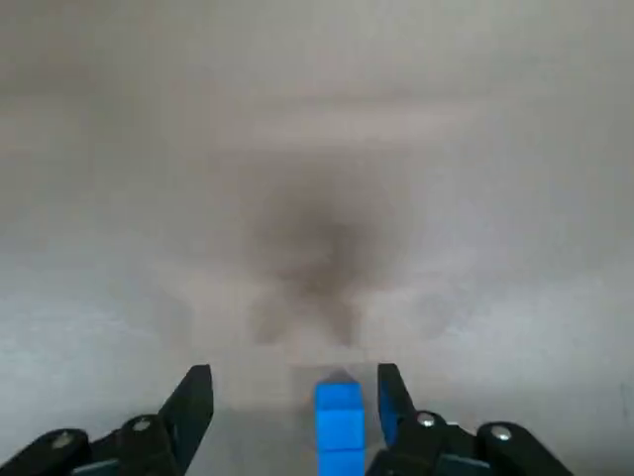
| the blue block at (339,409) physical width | 0.020 metres. |
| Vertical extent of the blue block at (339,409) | 0.023 metres. |
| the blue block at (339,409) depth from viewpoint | 0.158 metres. |
